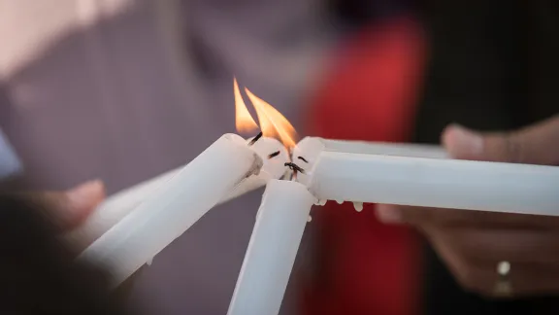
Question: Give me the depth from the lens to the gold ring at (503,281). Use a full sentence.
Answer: The camera is separated from the gold ring at (503,281) by 0.405m.

